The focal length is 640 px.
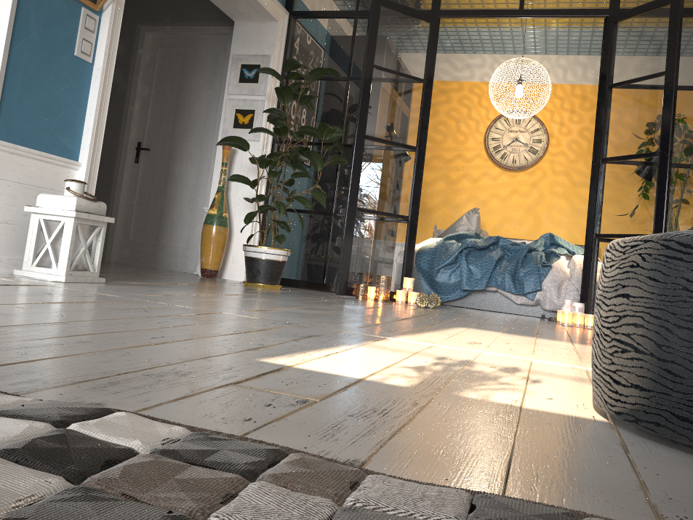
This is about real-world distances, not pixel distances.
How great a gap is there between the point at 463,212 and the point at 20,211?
5445 millimetres

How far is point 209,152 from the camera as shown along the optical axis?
589 centimetres

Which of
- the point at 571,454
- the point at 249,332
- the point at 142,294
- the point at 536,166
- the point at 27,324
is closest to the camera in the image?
the point at 571,454

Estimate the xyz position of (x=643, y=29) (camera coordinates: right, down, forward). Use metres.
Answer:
(2.10, -1.63, 4.43)

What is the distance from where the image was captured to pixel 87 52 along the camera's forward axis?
10.8ft

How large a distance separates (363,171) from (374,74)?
754 mm

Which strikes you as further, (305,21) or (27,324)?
(305,21)

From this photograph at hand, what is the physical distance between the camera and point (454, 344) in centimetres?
224

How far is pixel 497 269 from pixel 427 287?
608 mm

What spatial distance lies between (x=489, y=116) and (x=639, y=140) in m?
3.33

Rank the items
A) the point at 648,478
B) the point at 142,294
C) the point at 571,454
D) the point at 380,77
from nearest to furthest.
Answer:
the point at 648,478 → the point at 571,454 → the point at 142,294 → the point at 380,77

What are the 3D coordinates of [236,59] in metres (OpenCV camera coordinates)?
(-0.95, -1.73, 5.45)

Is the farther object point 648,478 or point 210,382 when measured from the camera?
point 210,382

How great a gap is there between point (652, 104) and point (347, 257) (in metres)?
2.37

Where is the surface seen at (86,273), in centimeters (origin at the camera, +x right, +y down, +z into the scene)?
(-123, 6, 306)

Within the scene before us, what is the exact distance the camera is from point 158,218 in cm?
604

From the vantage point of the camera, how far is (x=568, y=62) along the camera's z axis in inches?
289

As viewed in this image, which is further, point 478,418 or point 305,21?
point 305,21

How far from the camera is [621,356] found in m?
1.11

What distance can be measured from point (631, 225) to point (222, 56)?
12.6ft

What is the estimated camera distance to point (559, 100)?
7.35m

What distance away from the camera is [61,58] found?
124 inches

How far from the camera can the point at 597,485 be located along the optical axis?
30.9 inches
